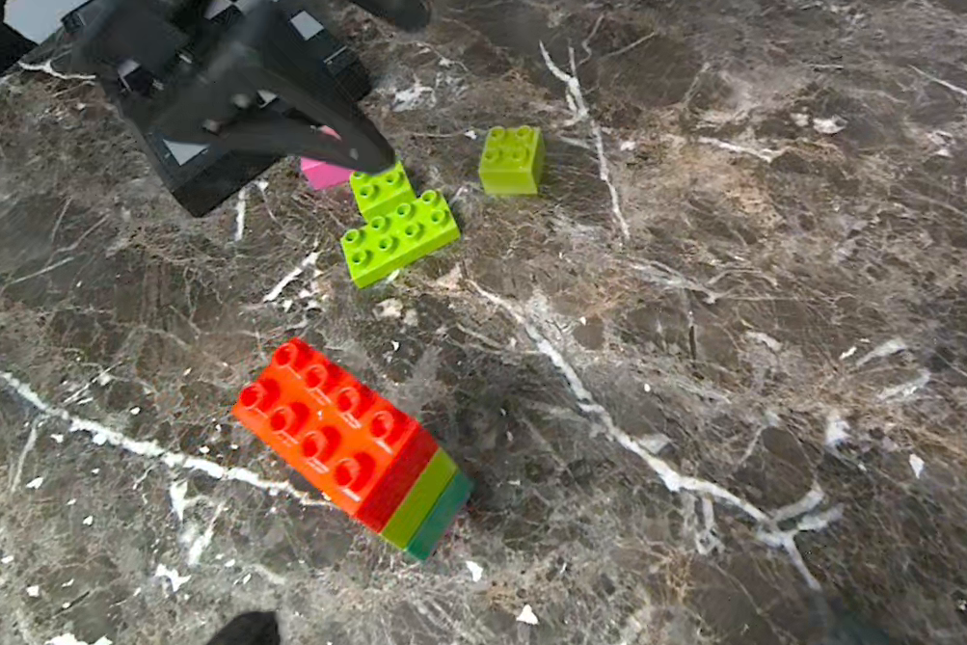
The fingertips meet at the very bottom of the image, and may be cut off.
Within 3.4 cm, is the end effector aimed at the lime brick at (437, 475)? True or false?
false
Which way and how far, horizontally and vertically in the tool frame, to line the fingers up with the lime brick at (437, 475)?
left: 3.8 cm and down: 7.3 cm
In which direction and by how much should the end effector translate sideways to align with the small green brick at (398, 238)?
left: 8.3 cm
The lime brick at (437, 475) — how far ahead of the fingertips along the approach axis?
10.8 cm
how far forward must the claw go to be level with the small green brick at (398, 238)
26.8 cm
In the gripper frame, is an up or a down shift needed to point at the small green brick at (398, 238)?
down
